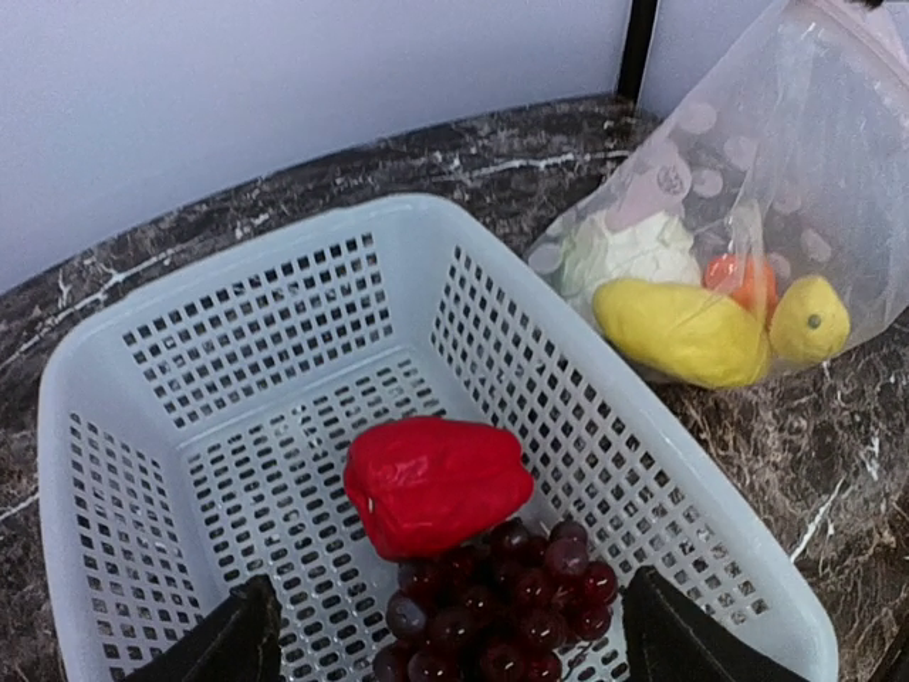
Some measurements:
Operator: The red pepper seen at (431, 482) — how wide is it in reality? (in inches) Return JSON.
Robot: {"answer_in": 3.4}
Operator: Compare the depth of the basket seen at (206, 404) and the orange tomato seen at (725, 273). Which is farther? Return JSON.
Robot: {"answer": "basket"}
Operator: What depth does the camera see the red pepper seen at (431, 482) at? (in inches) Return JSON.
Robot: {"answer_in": 8.4}
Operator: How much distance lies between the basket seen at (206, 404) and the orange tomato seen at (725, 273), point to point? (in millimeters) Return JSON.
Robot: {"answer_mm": 319}
